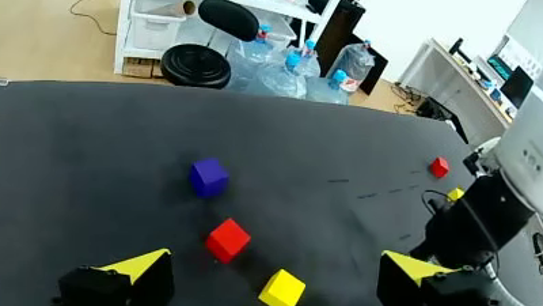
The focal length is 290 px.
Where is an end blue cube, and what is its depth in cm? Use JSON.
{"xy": [209, 178], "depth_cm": 30.0}
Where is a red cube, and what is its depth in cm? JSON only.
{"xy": [227, 240], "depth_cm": 26.1}
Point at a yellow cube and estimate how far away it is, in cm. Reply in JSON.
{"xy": [284, 287], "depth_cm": 25.0}
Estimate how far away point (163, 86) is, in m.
0.409
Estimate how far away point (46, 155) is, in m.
0.253
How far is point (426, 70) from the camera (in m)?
2.805
